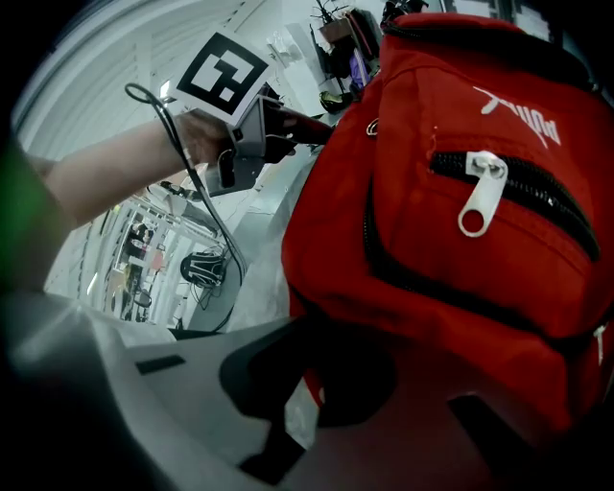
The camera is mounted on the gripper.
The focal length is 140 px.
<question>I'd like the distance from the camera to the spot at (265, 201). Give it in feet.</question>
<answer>about 5.2 ft</answer>
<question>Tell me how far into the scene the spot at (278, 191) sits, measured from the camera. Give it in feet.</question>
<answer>about 5.0 ft</answer>
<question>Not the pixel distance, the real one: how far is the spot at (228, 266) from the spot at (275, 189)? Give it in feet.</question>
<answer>about 3.3 ft</answer>
